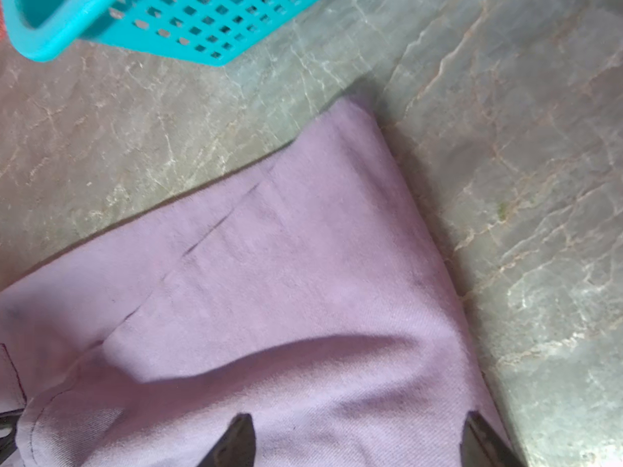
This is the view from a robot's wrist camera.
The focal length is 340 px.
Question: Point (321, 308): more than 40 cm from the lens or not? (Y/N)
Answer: N

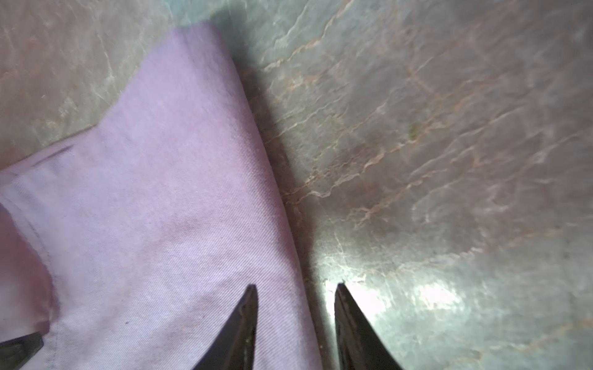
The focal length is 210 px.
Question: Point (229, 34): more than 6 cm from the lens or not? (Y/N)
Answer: Y

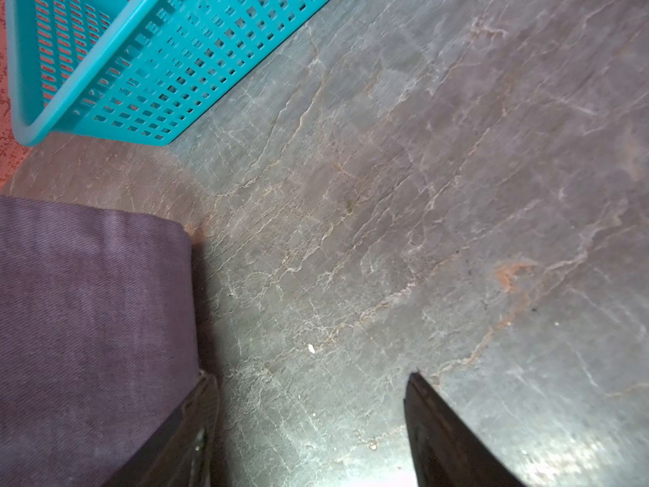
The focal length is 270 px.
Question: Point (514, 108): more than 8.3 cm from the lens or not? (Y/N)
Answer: Y

